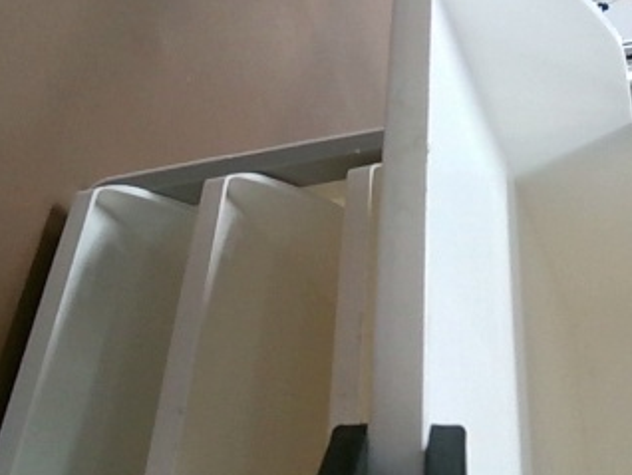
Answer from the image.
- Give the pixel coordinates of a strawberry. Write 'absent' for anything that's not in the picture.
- absent
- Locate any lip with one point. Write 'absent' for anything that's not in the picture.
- column 394, row 350
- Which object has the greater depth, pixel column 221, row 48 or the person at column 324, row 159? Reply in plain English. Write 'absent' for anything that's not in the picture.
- absent
